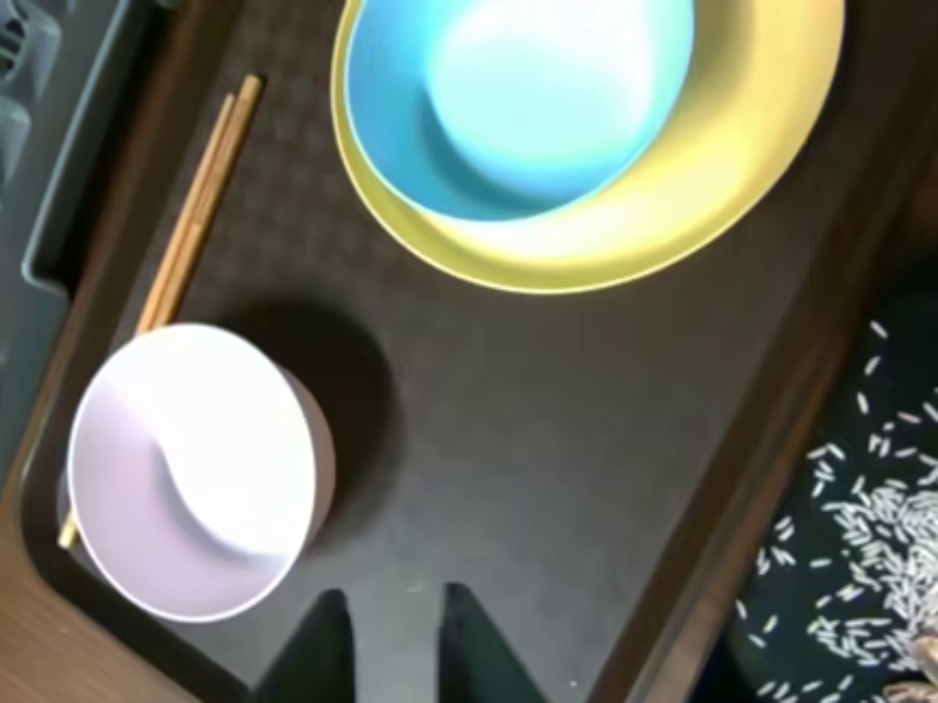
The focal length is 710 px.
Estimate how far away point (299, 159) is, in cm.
32.1
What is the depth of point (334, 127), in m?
0.316
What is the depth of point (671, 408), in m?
0.264
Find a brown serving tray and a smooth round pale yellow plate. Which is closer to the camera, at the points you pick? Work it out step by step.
Brown serving tray: pixel (529, 412), depth ≈ 28.3 cm
Smooth round pale yellow plate: pixel (767, 51), depth ≈ 24.6 cm
Depths: 24.6 < 28.3
Closer to the camera: smooth round pale yellow plate
